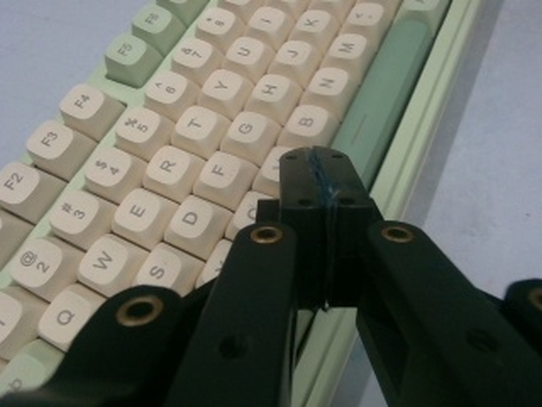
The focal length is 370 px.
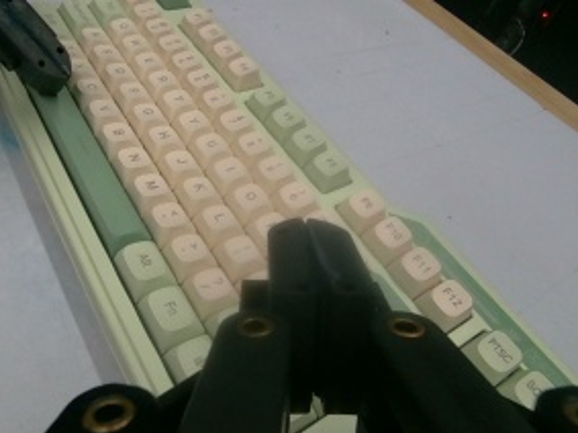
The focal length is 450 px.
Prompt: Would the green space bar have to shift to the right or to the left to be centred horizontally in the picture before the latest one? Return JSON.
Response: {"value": "left"}

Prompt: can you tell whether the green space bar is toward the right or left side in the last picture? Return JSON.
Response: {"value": "left"}

